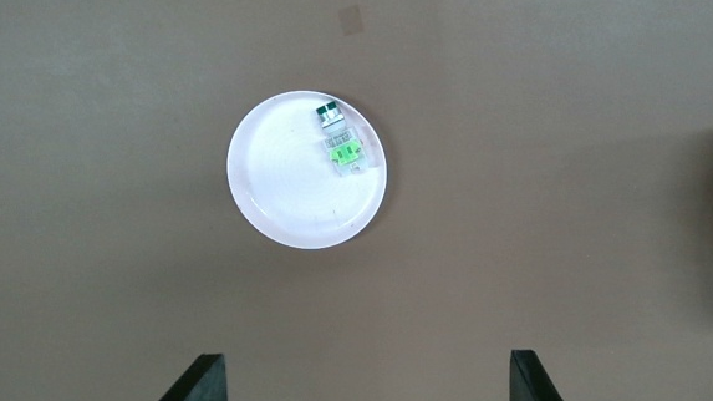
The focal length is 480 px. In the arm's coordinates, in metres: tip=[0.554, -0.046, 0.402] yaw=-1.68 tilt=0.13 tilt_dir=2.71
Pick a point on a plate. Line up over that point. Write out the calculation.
Plate: pixel (289, 189)
Spot straight below the gripper: (407, 157)
Error right in the image ≈ -0.142 m
Error up in the image ≈ -0.037 m
Image right, in the arm's axes = (cos(yaw), sin(yaw)) = (cos(-1.68), sin(-1.68)) = (-0.109, -0.994)
Image up, in the arm's axes = (-sin(yaw), cos(yaw)) = (0.994, -0.109)
Move = error right * image right + error up * image up = -0.142 * (-0.109, -0.994) + (-0.037) * (0.994, -0.109) = (-0.021, 0.145) m
Goal = tip + move = (0.554, -0.046) + (-0.021, 0.145) = (0.533, 0.099) m
Distance to move = sqrt((-0.021)^2 + 0.145^2) = 0.147 m
Lined up before moving (within 0.02 m)? 0.147 >= 0.02, so no
